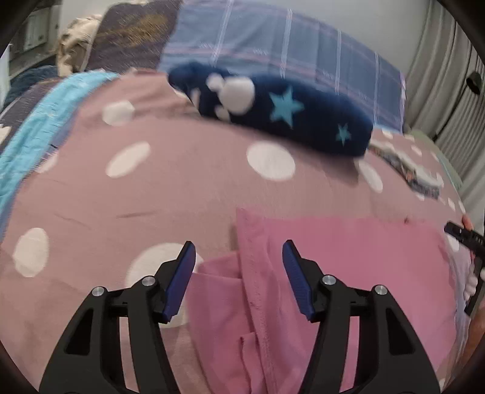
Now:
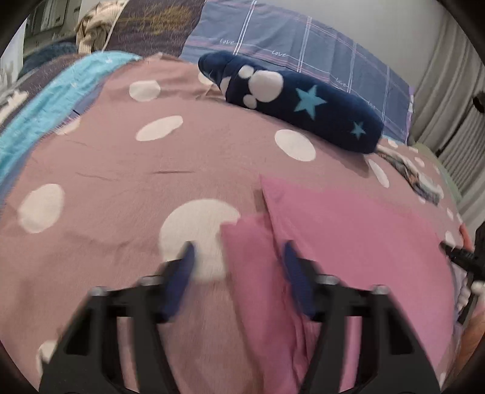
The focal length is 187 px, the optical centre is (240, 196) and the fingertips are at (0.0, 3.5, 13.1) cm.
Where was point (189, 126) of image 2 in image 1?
[158, 153]
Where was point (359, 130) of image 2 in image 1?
[344, 134]
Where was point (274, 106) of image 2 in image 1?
[248, 117]
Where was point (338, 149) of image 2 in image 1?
[323, 156]
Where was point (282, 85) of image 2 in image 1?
[254, 92]
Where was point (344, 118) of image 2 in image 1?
[325, 122]
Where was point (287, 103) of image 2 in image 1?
[262, 112]
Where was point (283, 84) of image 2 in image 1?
[255, 92]
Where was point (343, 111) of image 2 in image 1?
[324, 114]
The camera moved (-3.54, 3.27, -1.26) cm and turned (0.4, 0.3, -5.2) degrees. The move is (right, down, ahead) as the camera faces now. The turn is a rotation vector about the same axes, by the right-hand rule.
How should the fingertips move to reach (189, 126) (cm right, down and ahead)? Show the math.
In image 1: (158, 153)
Lens distortion: too large to triangulate
Estimated depth ≈ 23.2 cm
Right of the camera ≈ -6.8 cm
Down from the camera ≈ -9.4 cm
From the fingertips = (right, down, depth) − fingertips = (-6.8, -9.4, 23.2) − (0.0, 3.5, 13.1) = (-6.8, -12.9, 10.1) cm
If I closed now, would that point be between the fingertips? no
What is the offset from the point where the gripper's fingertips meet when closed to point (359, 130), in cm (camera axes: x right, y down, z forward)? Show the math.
In image 1: (344, 134)
Lens distortion: too large to triangulate
Estimated depth ≈ 24.3 cm
Right of the camera ≈ 19.1 cm
Down from the camera ≈ -10.6 cm
From the fingertips = (right, down, depth) − fingertips = (19.1, -10.6, 24.3) − (0.0, 3.5, 13.1) = (19.1, -14.1, 11.2) cm
If I closed now, would that point be between the fingertips? no
